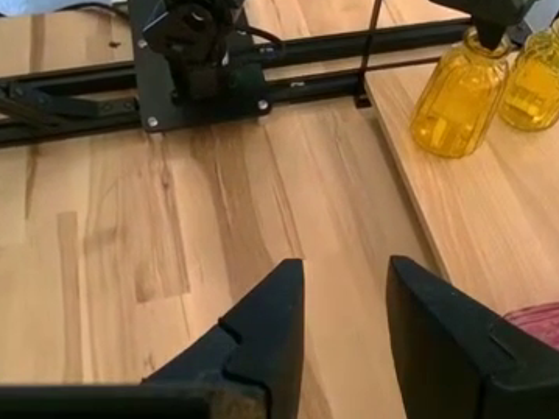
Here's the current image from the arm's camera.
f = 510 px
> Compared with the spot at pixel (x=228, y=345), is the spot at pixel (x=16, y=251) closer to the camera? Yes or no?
no
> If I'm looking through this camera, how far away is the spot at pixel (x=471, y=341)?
0.067 metres
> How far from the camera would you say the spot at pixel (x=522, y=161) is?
0.445 metres
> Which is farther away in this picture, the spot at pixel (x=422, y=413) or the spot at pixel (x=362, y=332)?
the spot at pixel (x=362, y=332)
